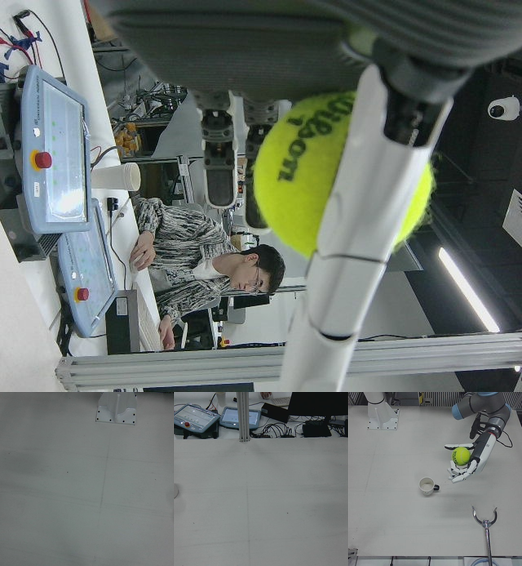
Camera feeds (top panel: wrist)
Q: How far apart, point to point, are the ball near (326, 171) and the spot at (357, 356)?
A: 65.4 centimetres
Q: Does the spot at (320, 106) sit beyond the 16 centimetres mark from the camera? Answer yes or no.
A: no
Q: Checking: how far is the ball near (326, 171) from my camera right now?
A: 11.5 centimetres
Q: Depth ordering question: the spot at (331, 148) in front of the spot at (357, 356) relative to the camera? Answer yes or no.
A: yes
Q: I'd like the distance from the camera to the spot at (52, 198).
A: 69.6 centimetres
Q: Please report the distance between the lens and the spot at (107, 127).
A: 118.2 centimetres
